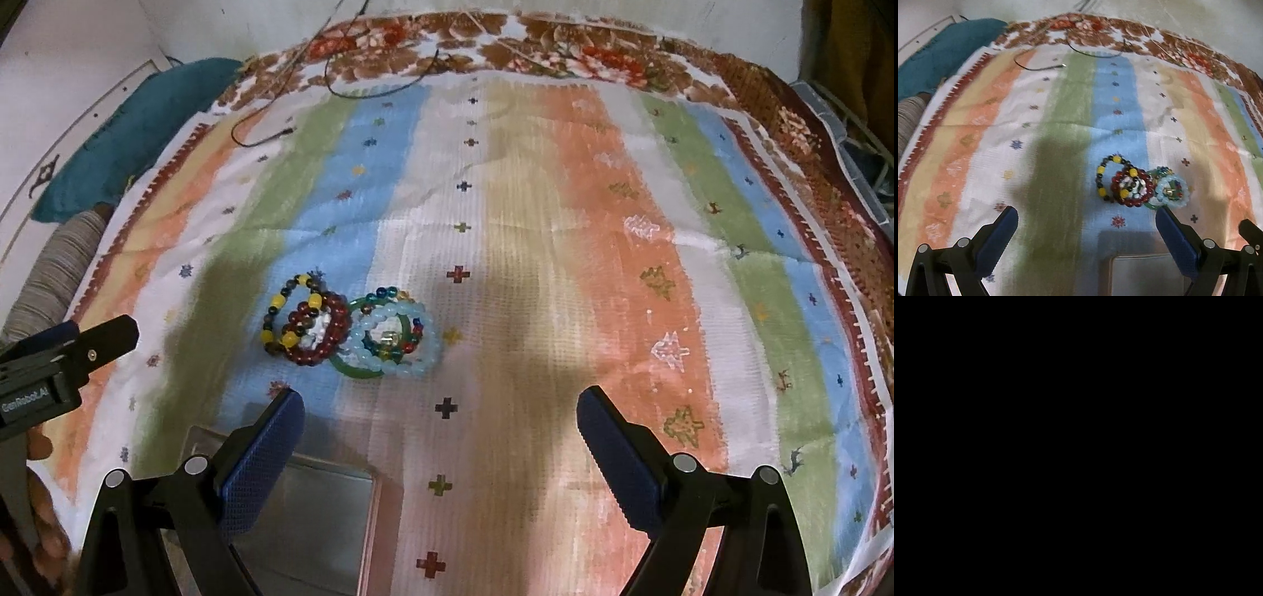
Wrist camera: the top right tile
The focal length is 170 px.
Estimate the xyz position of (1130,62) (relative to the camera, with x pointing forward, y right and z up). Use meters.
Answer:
(0.518, 0.171, 0.300)

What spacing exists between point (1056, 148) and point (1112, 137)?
108mm

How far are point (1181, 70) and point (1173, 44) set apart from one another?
0.703 feet

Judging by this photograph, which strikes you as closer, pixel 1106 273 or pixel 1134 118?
pixel 1106 273

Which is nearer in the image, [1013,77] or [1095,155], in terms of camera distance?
[1095,155]

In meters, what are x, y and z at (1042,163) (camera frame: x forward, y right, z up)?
(0.283, -0.066, -0.026)

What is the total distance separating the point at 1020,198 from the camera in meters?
0.246

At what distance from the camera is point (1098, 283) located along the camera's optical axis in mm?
175

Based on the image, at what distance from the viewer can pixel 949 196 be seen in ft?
0.766

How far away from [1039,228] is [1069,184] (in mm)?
84

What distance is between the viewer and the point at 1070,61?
1.624 ft

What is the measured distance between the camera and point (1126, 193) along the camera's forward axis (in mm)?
247

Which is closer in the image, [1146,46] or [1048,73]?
[1048,73]

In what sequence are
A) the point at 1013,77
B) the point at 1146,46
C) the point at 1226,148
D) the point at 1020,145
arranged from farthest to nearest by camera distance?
the point at 1146,46, the point at 1013,77, the point at 1226,148, the point at 1020,145

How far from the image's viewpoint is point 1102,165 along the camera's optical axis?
0.291 m

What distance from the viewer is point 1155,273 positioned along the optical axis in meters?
0.180

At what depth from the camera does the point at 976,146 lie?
0.975 ft

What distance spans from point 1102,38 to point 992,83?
0.497 meters

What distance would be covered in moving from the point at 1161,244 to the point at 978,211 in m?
0.300

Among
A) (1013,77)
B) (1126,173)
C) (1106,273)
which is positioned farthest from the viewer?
(1013,77)

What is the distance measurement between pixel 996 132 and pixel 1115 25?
0.756 metres

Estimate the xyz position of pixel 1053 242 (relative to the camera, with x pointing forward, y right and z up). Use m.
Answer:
(0.208, -0.039, -0.132)

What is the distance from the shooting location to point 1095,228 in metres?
0.226
